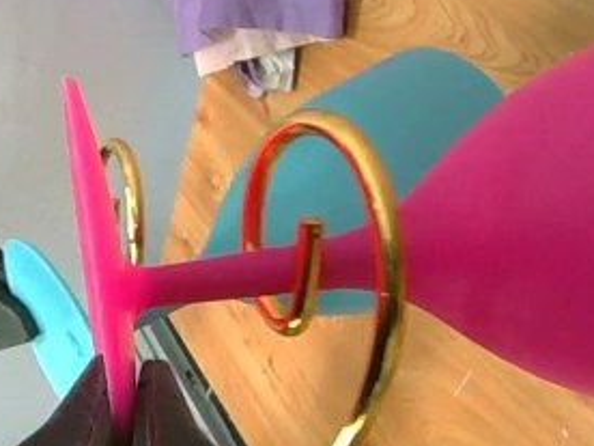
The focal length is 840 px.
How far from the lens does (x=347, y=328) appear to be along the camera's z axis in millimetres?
583

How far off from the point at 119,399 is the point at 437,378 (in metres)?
0.415

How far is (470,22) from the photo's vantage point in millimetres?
484

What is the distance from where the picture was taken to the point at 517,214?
148mm

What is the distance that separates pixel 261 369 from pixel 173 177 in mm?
276

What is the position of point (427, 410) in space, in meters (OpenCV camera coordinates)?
(0.077, 0.113, 0.517)

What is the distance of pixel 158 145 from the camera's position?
0.845m

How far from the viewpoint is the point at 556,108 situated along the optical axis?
15.4cm

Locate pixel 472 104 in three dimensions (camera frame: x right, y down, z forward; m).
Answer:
(0.060, -0.041, 0.308)

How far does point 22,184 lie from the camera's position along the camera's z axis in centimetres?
79.2

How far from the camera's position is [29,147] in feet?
2.545

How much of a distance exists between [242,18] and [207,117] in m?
0.174

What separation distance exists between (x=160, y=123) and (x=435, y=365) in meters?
0.428

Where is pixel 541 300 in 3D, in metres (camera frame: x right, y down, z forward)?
(0.041, 0.013, 0.148)

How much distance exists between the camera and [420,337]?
0.522m

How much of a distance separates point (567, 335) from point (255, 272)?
54 mm

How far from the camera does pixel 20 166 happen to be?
78.1 centimetres

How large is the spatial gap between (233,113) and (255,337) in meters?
0.187
